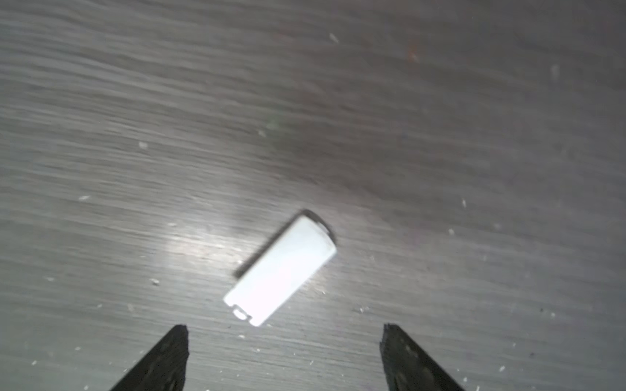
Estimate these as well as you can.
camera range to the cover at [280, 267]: 5 inches.
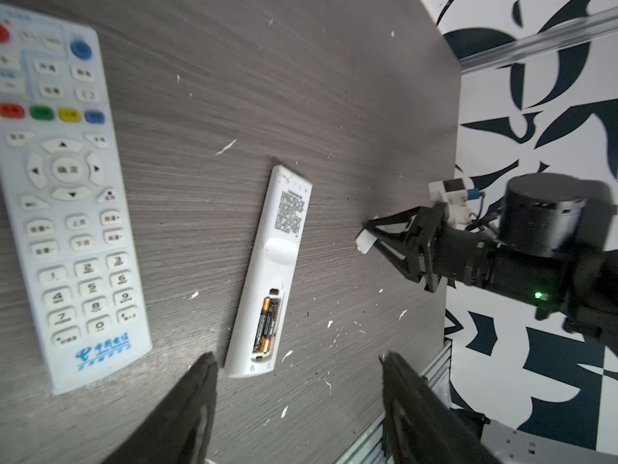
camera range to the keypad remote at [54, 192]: 5 inches.
